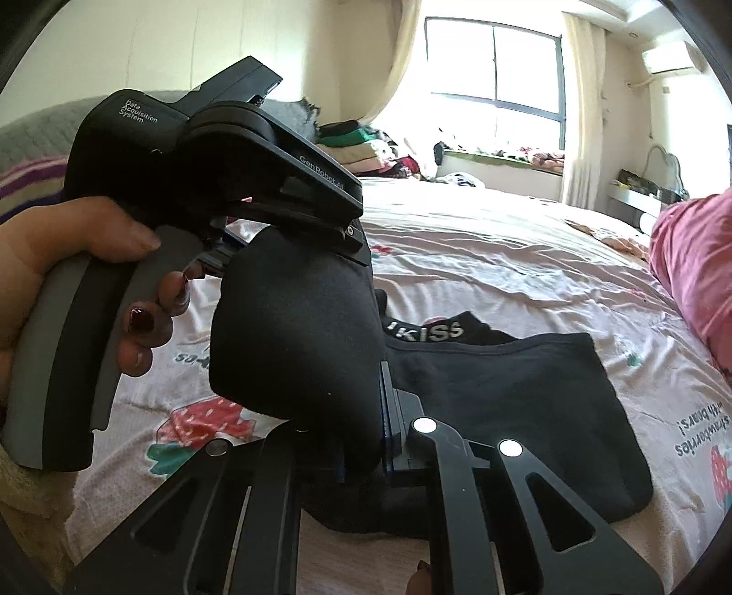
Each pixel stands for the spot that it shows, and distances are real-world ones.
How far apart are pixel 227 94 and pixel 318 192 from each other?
67mm

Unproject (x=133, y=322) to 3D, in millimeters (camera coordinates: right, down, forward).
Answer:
(-78, 7, 71)

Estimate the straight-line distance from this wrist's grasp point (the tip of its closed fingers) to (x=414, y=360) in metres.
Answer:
0.147

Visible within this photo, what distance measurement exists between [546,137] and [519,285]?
11.031ft

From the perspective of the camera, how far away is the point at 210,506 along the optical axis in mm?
43

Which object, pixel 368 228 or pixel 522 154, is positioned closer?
pixel 368 228

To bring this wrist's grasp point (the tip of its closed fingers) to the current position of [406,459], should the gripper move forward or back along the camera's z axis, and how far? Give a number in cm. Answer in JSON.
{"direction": "back", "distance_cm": 6.2}

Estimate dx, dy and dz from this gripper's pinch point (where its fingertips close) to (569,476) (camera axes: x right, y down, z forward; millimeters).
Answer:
(147, 90, 1)

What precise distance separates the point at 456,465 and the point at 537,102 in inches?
150.62

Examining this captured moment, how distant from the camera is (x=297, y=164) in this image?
8.9cm

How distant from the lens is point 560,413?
0.583ft

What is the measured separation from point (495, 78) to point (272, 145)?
12.261ft

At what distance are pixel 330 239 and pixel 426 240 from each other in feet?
1.548

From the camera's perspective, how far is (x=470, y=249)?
22.32 inches

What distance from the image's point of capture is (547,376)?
208mm

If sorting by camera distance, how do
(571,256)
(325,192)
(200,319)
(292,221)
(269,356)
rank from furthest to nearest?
(571,256) → (200,319) → (292,221) → (325,192) → (269,356)

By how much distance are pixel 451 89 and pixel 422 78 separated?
0.696m

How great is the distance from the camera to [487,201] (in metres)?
1.123

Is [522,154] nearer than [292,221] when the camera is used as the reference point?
No

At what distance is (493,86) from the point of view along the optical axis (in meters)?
2.324

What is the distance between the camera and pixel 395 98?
1931 millimetres

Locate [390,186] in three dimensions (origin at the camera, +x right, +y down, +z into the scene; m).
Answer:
(0.140, -0.610, 1.404)

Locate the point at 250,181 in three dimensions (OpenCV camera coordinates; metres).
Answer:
(-0.040, -0.042, 0.087)

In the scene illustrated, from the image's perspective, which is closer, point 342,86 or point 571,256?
point 571,256

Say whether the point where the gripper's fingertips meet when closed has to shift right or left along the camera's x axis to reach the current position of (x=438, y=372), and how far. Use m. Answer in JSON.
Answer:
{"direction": "right", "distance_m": 0.067}

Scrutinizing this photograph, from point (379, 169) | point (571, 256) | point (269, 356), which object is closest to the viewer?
point (269, 356)

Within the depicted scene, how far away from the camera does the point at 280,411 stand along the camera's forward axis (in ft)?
0.245
